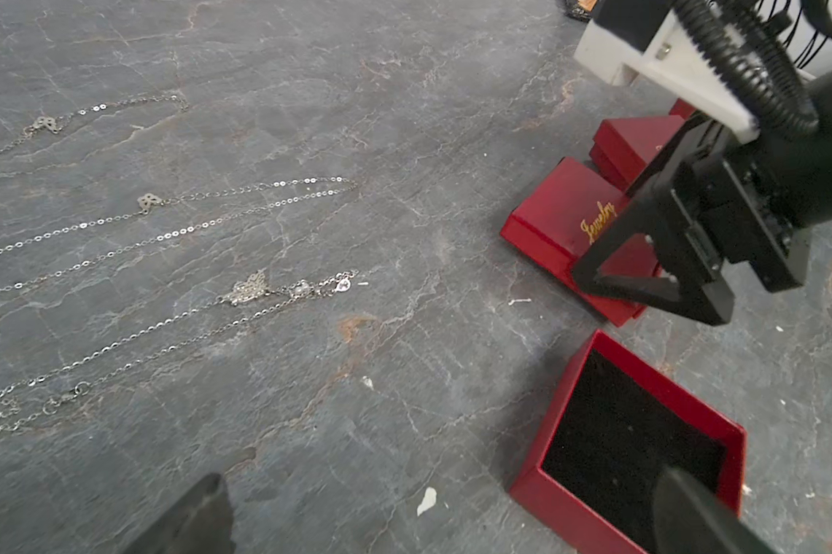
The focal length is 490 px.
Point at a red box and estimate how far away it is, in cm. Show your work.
Position in the image: (614, 392)
Opposite edges: (581, 553), (690, 393)
Size in pixels = √((690 − 581)² + (553 − 393)²) = 194 px
Physical size ≈ 8.5 cm
Depth = focal length × physical size ÷ size in pixels = 490 × 8.5 ÷ 194 = 21.5 cm
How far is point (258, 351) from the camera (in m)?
0.23
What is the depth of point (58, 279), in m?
0.22
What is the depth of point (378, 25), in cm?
45.6
